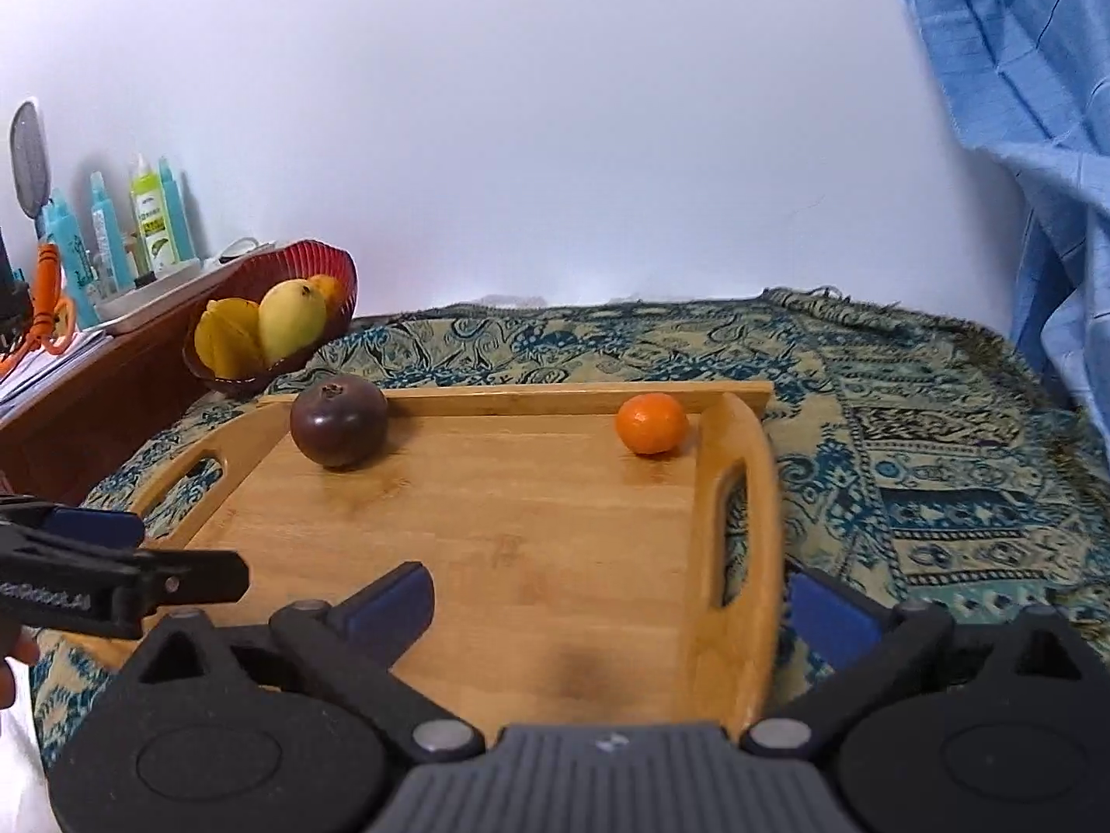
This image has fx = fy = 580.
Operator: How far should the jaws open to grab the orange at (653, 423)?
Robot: 3.8 cm
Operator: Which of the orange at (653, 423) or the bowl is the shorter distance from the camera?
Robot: the orange
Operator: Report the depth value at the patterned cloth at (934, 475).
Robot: 29.1 cm
